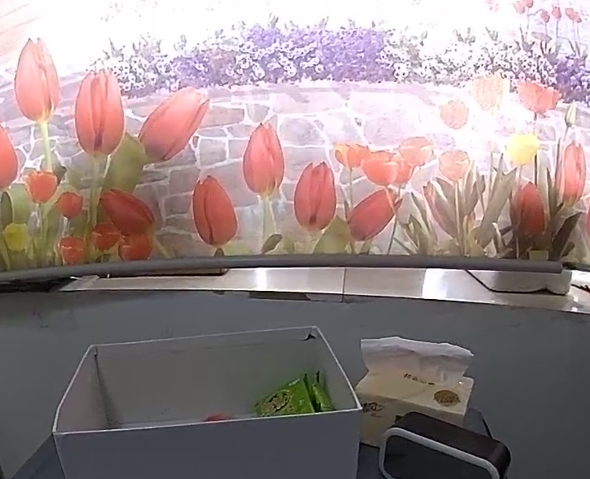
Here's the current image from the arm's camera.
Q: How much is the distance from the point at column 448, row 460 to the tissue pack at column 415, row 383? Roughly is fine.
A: 0.12 metres
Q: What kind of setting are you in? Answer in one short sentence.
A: I'm indoors, facing a grey panel with a printed garden scene above it.
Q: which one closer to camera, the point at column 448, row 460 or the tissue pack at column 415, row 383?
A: the point at column 448, row 460
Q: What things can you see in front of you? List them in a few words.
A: White open box, green packets, tissue pack, dark object with a light rim, floral backdrop
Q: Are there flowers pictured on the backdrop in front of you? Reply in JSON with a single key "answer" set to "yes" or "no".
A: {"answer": "yes"}
